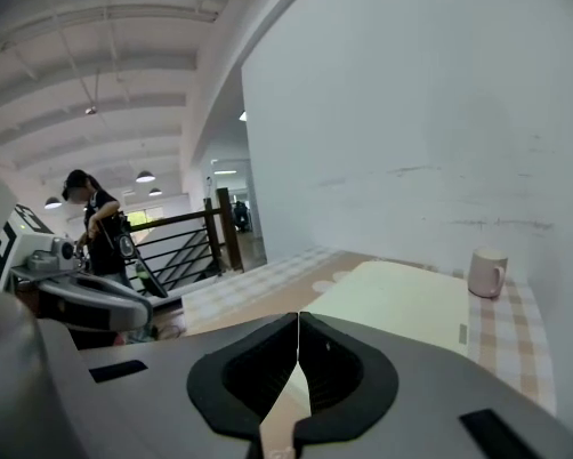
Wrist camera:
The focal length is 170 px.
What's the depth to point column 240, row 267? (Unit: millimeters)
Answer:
Estimated at 2470 mm.
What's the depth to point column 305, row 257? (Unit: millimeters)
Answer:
Estimated at 690 mm.
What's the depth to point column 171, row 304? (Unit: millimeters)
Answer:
Estimated at 2271 mm.
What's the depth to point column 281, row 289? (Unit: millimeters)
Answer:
Estimated at 471 mm.
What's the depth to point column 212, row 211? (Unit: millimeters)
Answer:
Estimated at 2171 mm.
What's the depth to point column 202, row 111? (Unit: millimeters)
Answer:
Estimated at 1955 mm.
